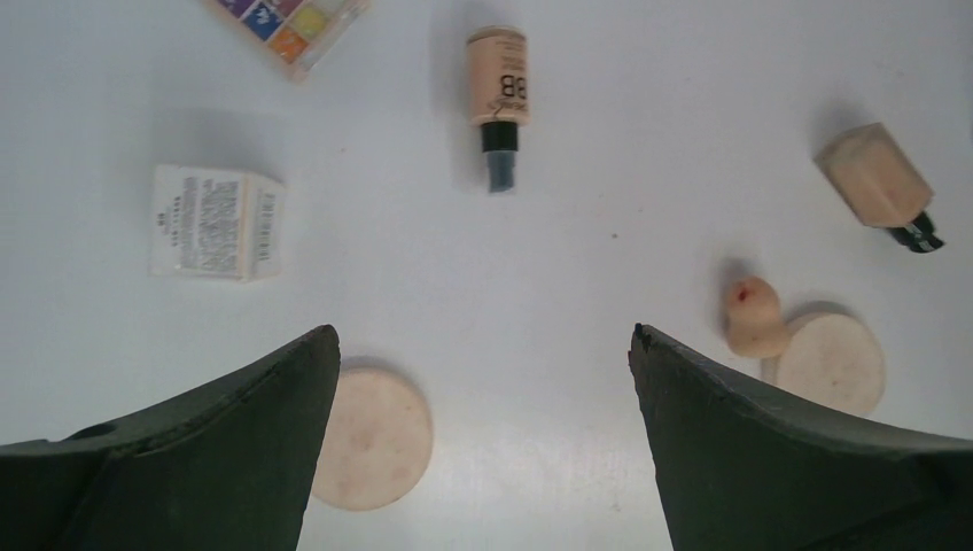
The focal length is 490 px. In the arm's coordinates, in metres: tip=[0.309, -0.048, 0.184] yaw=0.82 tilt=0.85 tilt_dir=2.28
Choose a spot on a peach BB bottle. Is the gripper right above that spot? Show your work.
Peach BB bottle: at (496, 93)
Where the gripper would land: (453, 295)
Error right in the image ≈ 0.022 m
Error up in the image ≈ 0.118 m
Image right, in the arm's axes = (cos(yaw), sin(yaw)) = (cos(0.82), sin(0.82)) = (0.682, 0.731)
Image up, in the arm's axes = (-sin(yaw), cos(yaw)) = (-0.731, 0.682)
Move = error right × image right + error up × image up = 0.022 × (0.682, 0.731) + 0.118 × (-0.731, 0.682) = (-0.071, 0.097) m
New position = tip + move = (0.309, -0.048) + (-0.071, 0.097) = (0.238, 0.049) m
Distance to move = √((-0.071)² + 0.097²) = 0.120 m
Lined up (within 0.02 m)? 0.120 ≥ 0.02, so no
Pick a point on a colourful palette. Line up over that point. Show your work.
Colourful palette: at (293, 25)
Where the gripper would land: (453, 295)
Error right in the image ≈ -0.097 m
Error up in the image ≈ 0.164 m
Image right, in the arm's axes = (cos(yaw), sin(yaw)) = (cos(0.82), sin(0.82)) = (0.682, 0.731)
Image up, in the arm's axes = (-sin(yaw), cos(yaw)) = (-0.731, 0.682)
Move = error right × image right + error up × image up = -0.097 × (0.682, 0.731) + 0.164 × (-0.731, 0.682) = (-0.186, 0.041) m
New position = tip + move = (0.309, -0.048) + (-0.186, 0.041) = (0.123, -0.007) m
Distance to move = √((-0.186)² + 0.041²) = 0.190 m
Lined up already (within 0.02 m)? 0.190 ≥ 0.02, so no
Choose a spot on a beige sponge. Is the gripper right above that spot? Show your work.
Beige sponge: at (754, 318)
Where the gripper would land: (453, 295)
Error right in the image ≈ 0.193 m
Error up in the image ≈ -0.015 m
Image right, in the arm's axes = (cos(yaw), sin(yaw)) = (cos(0.82), sin(0.82)) = (0.682, 0.731)
Image up, in the arm's axes = (-sin(yaw), cos(yaw)) = (-0.731, 0.682)
Move = error right × image right + error up × image up = 0.193 × (0.682, 0.731) + (-0.015) × (-0.731, 0.682) = (0.143, 0.131) m
New position = tip + move = (0.309, -0.048) + (0.143, 0.131) = (0.452, 0.083) m
Distance to move = √(0.143² + 0.131²) = 0.194 m
Lined up (within 0.02 m)? 0.194 ≥ 0.02, so no
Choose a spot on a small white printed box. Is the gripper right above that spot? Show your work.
Small white printed box: at (216, 222)
Where the gripper would land: (453, 295)
Error right in the image ≈ -0.122 m
Error up in the image ≈ 0.042 m
Image right, in the arm's axes = (cos(yaw), sin(yaw)) = (cos(0.82), sin(0.82)) = (0.682, 0.731)
Image up, in the arm's axes = (-sin(yaw), cos(yaw)) = (-0.731, 0.682)
Move = error right × image right + error up × image up = -0.122 × (0.682, 0.731) + 0.042 × (-0.731, 0.682) = (-0.114, -0.061) m
New position = tip + move = (0.309, -0.048) + (-0.114, -0.061) = (0.195, -0.109) m
Distance to move = √((-0.114)² + (-0.061)²) = 0.129 m
Lined up (within 0.02 m)? 0.129 ≥ 0.02, so no
